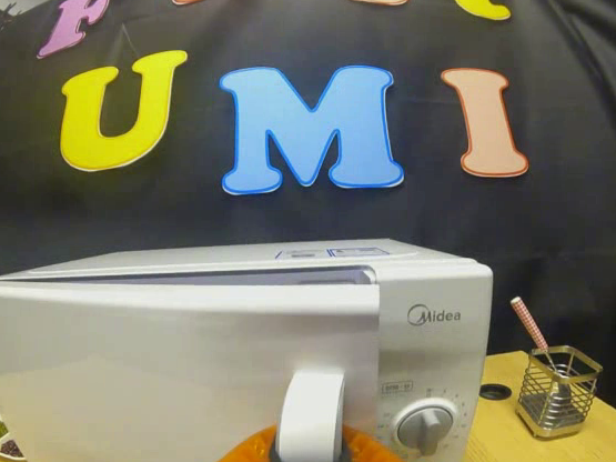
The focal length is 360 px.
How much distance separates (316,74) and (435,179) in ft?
1.075

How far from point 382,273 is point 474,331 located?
6.8 cm

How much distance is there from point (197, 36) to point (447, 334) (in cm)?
82.7

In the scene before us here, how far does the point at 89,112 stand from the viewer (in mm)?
672

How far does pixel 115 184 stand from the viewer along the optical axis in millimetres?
663

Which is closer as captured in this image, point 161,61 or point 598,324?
point 598,324

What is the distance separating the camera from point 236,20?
2.230 ft

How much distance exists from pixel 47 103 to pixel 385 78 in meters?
0.783

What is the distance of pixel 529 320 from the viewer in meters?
0.364

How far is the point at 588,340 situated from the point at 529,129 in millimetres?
508

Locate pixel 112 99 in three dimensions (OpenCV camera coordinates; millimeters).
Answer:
(-424, -352, 674)

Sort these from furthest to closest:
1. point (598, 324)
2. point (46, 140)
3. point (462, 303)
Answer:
point (46, 140) > point (598, 324) > point (462, 303)

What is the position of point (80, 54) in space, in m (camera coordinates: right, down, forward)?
(-0.566, -0.547, 0.684)

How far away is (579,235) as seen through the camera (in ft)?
1.891

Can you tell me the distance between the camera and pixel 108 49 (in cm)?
68.4

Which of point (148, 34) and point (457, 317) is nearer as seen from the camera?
point (457, 317)

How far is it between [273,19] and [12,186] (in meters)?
0.738

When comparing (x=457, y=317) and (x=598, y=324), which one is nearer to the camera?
(x=457, y=317)

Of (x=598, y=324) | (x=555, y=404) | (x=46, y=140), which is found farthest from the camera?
(x=46, y=140)

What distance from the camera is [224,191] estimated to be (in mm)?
659

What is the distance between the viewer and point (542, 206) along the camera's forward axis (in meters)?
0.611

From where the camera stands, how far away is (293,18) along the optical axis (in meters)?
0.676

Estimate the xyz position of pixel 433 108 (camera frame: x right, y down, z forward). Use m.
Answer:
(0.241, -0.286, 0.653)
